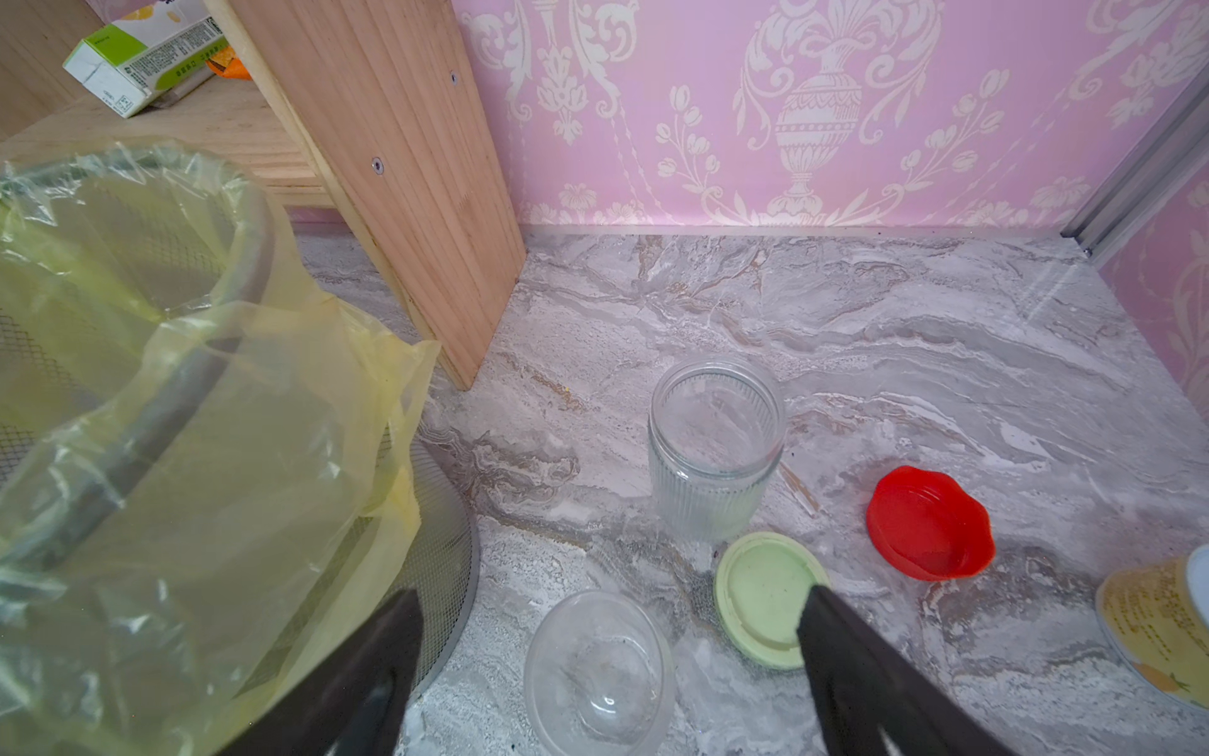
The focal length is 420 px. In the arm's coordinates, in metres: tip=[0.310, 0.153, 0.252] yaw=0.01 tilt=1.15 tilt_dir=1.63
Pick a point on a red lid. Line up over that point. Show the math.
Red lid: pixel (925, 521)
Spot straight below the gripper: (646, 698)
Gap right in the image ≈ 0.213 m
Gap up in the image ≈ 0.098 m
Image right, in the arm's axes = (cos(yaw), sin(yaw)) = (cos(0.01), sin(0.01)) = (1.000, 0.010)
Image up, in the arm's axes = (-sin(yaw), cos(yaw)) = (-0.010, 1.000)
Move = gap right × image right + gap up × image up = 0.213 × (1.000, 0.010) + 0.098 × (-0.010, 1.000) = (0.212, 0.100) m
Goal = tip + move = (0.310, 0.153) + (0.212, 0.100) = (0.522, 0.253) m
Distance to move = √(0.212² + 0.100²) = 0.234 m
Lined up already (within 0.02 m)? 0.234 ≥ 0.02, so no
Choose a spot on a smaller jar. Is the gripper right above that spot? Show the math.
Smaller jar: pixel (715, 423)
Spot straight below the gripper: (646, 698)
Gap right in the image ≈ 0.051 m
Gap up in the image ≈ 0.110 m
Image right, in the arm's axes = (cos(yaw), sin(yaw)) = (cos(0.01), sin(0.01)) = (1.000, 0.010)
Image up, in the arm's axes = (-sin(yaw), cos(yaw)) = (-0.010, 1.000)
Move = gap right × image right + gap up × image up = 0.051 × (1.000, 0.010) + 0.110 × (-0.010, 1.000) = (0.050, 0.111) m
Goal = tip + move = (0.310, 0.153) + (0.050, 0.111) = (0.360, 0.264) m
Distance to move = √(0.050² + 0.111²) = 0.122 m
Lined up (within 0.02 m)? 0.122 ≥ 0.02, so no
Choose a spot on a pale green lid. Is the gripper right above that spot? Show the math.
Pale green lid: pixel (770, 573)
Spot straight below the gripper: (646, 698)
Gap right in the image ≈ 0.094 m
Gap up in the image ≈ 0.067 m
Image right, in the arm's axes = (cos(yaw), sin(yaw)) = (cos(0.01), sin(0.01)) = (1.000, 0.010)
Image up, in the arm's axes = (-sin(yaw), cos(yaw)) = (-0.010, 1.000)
Move = gap right × image right + gap up × image up = 0.094 × (1.000, 0.010) + 0.067 × (-0.010, 1.000) = (0.093, 0.068) m
Goal = tip + move = (0.310, 0.153) + (0.093, 0.068) = (0.403, 0.221) m
Distance to move = √(0.093² + 0.068²) = 0.115 m
Lined up (within 0.02 m)? 0.115 ≥ 0.02, so no
